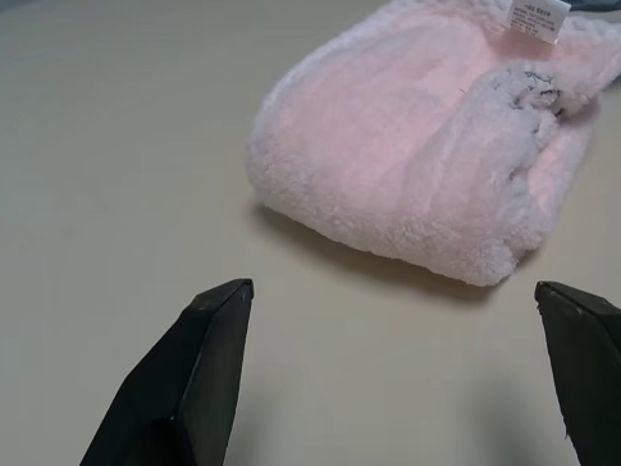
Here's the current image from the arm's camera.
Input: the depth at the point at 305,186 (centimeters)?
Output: 21.1 cm
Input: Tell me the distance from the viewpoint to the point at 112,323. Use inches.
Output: 8.6 in
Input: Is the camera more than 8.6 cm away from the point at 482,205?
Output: yes
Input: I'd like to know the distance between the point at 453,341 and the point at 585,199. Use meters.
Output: 0.104 m
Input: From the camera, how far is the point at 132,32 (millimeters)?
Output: 630 mm
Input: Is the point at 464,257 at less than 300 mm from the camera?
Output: yes
